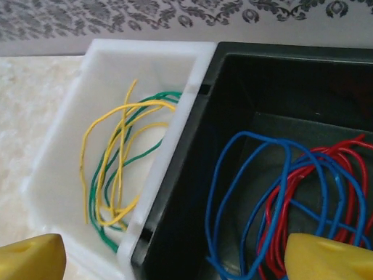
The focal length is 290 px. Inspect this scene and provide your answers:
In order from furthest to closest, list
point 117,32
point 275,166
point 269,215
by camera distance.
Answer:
point 117,32 > point 275,166 > point 269,215

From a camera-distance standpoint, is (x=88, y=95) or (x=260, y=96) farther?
(x=88, y=95)

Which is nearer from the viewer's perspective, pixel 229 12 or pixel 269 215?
pixel 269 215

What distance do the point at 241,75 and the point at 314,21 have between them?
7.7cm

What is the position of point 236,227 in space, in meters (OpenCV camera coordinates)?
(0.036, 0.063, 0.208)

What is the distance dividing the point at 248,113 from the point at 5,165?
0.328 meters

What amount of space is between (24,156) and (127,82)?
199 millimetres

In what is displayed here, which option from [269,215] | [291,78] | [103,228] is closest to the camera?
[291,78]

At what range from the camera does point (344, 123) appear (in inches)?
7.78

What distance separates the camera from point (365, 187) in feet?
0.574

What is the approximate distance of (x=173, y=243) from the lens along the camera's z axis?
17.0 centimetres

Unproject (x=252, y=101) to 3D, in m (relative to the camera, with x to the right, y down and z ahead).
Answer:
(0.050, -0.029, 0.219)

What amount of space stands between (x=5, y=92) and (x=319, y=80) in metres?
0.454

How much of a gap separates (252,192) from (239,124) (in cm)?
5.1

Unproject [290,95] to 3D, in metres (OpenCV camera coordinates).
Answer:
(0.068, -0.030, 0.190)

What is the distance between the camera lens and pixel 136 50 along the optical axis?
8.48 inches

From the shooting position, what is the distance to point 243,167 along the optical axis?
0.205 metres

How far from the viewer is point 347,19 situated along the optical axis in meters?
0.200

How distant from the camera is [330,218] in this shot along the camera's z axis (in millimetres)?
182

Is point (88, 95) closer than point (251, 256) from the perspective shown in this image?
No

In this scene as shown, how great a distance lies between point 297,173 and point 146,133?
140mm

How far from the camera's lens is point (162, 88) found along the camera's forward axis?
0.247 meters

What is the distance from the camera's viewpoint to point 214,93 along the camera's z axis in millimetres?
171
